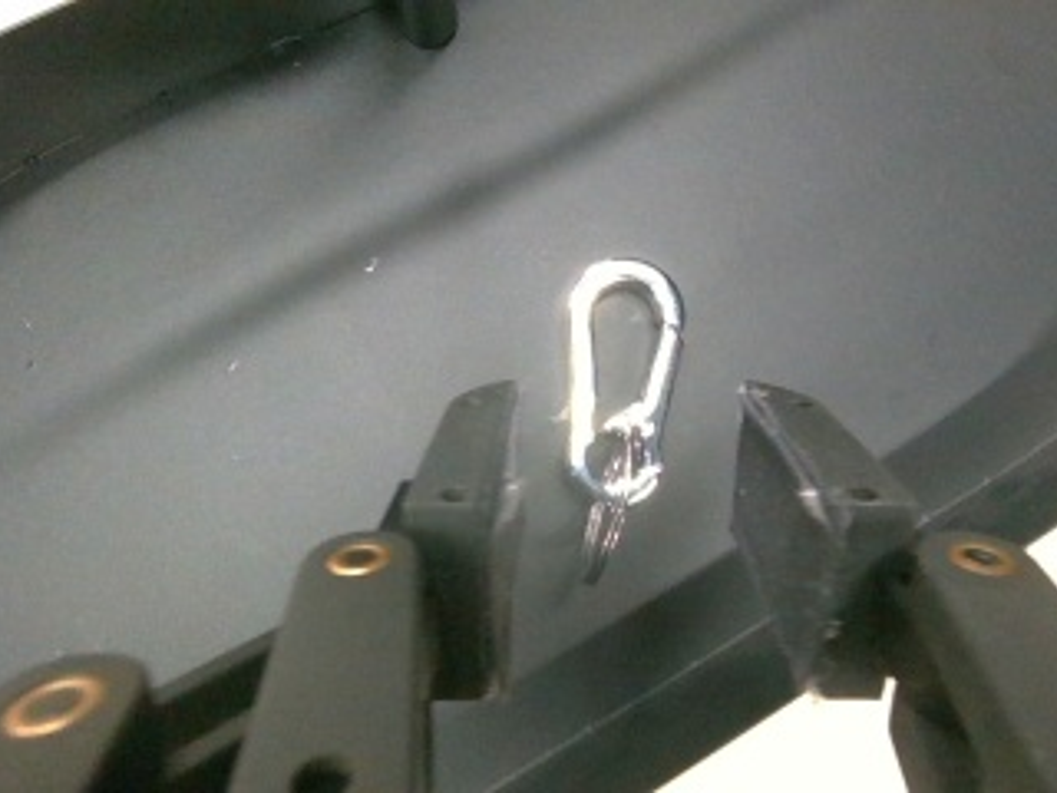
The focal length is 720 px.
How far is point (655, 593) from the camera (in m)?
0.143
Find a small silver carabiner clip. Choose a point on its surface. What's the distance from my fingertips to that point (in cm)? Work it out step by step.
Where the fingertips would meet: pixel (622, 444), depth ≈ 11.4 cm
Small silver carabiner clip: pixel (625, 480), depth ≈ 14.4 cm
Ahead = object depth − fingertip depth = 14.4 − 11.4 = 3.0 cm
Right of the fingertips ≈ 0.3 cm
Down from the fingertips ≈ 0.9 cm
Straight-line distance = √(ahead² + right² + down²) = √(3.0² + 0.3² + 0.9²) = 3.1 cm
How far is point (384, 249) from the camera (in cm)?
14.4
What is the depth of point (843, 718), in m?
0.144
